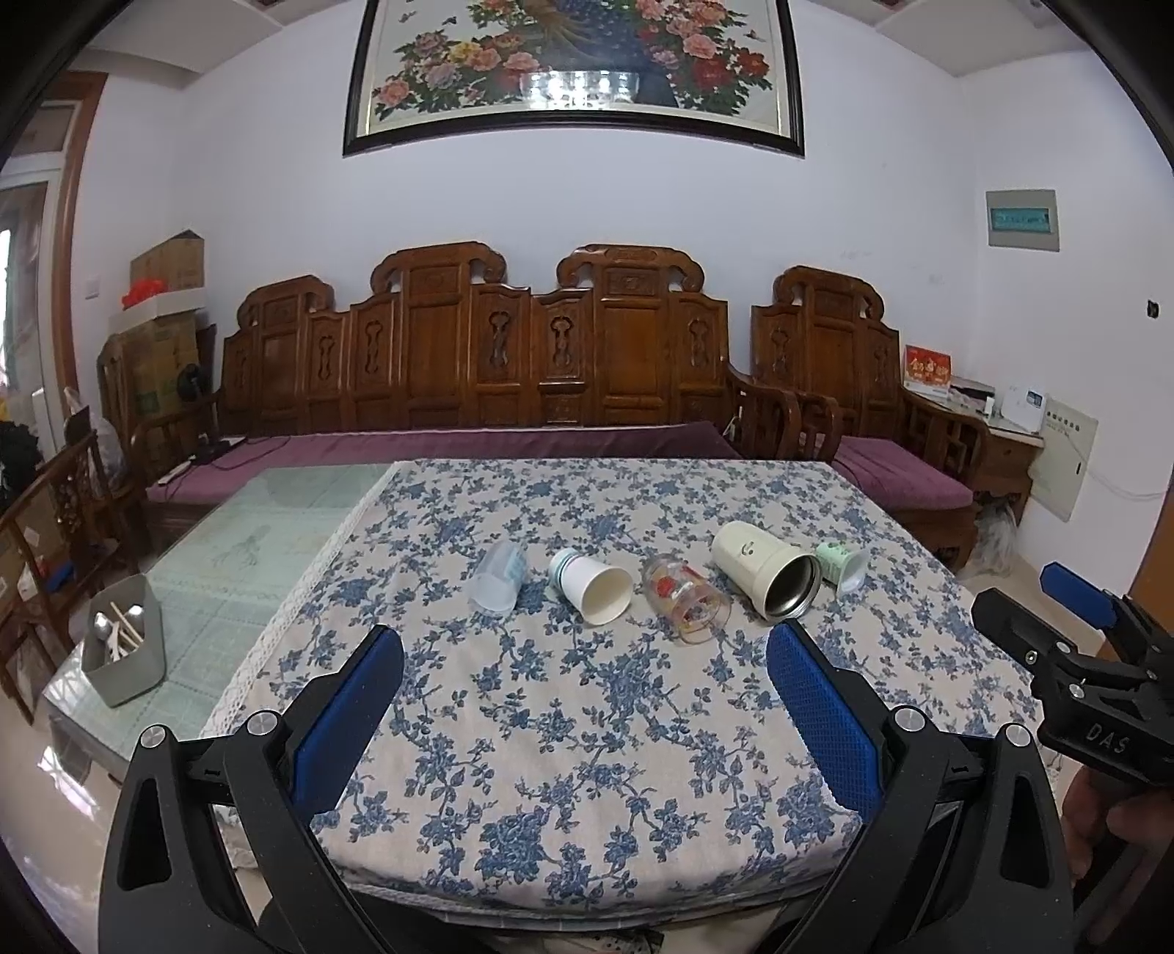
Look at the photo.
- If motion from the white paper cup at [593, 584]'s position to the small green cup at [842, 563]'s position continued one more equal step, would it end up to the right or left of the small green cup at [842, 563]?
- right
- To protect a centred gripper from the cream steel-lined mug, on which side should a bumper pad go, right or left?
- right
- Turned a quarter turn counterclockwise, would the small green cup at [842, 563] sit above the white paper cup at [593, 584] in the picture?
- yes
- If every pixel's x were replaced by width minus x, which side would the cream steel-lined mug land on, left or right?
- left
